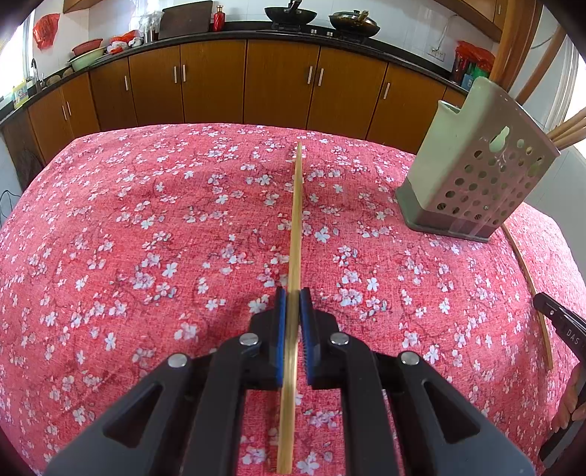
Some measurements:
Find the distance between the surface at (x=247, y=224) and the camera.
[1] 0.160 m [2] 0.965 m [3] 0.291 m [4] 0.530 m
Answer:
1
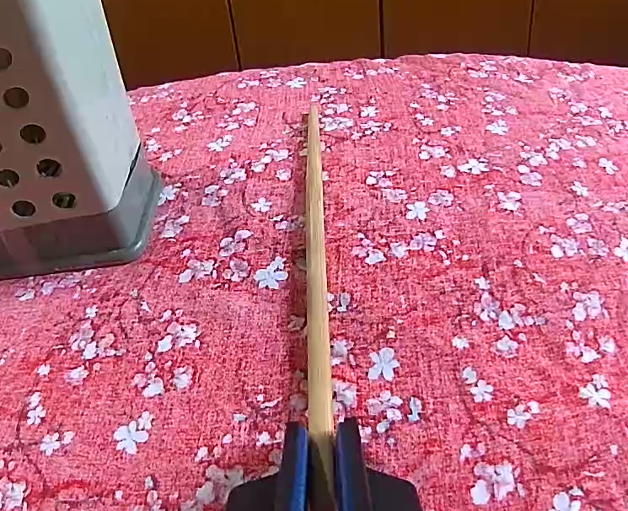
Find the distance between the surface at (x=577, y=29) and the camera.
[1] 0.814 m [2] 0.527 m [3] 0.342 m [4] 1.256 m
Answer:
4
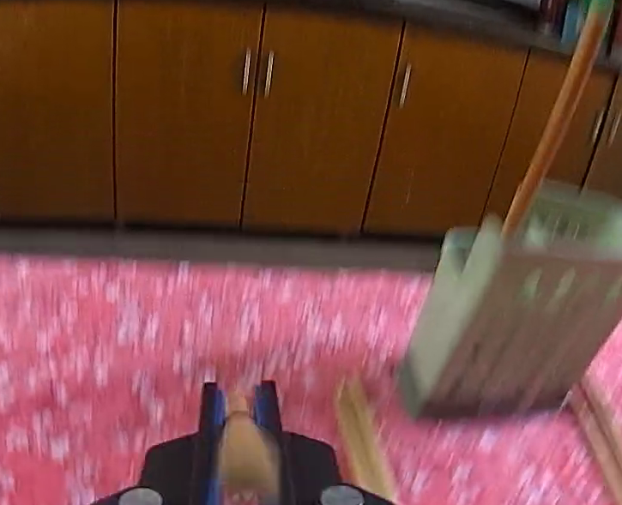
Find the distance between the surface at (x=245, y=130) and the camera.
[1] 1.426 m [2] 2.462 m
Answer:
1
